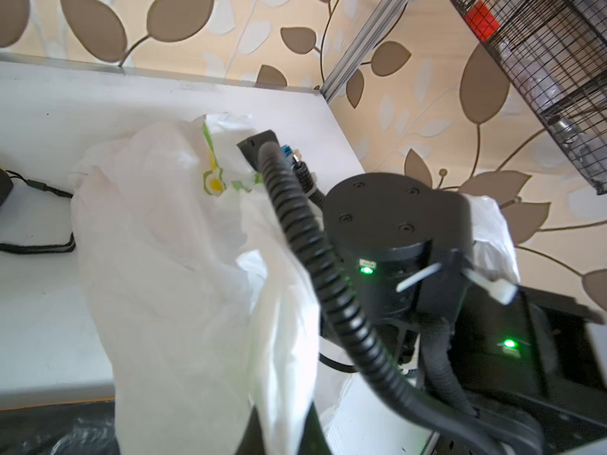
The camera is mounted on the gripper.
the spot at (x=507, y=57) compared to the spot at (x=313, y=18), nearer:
spot at (x=507, y=57)
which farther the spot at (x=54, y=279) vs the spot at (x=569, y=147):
spot at (x=569, y=147)
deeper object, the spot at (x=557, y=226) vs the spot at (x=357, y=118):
spot at (x=357, y=118)
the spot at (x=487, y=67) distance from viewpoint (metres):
0.512
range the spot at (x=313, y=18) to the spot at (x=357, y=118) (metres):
0.263
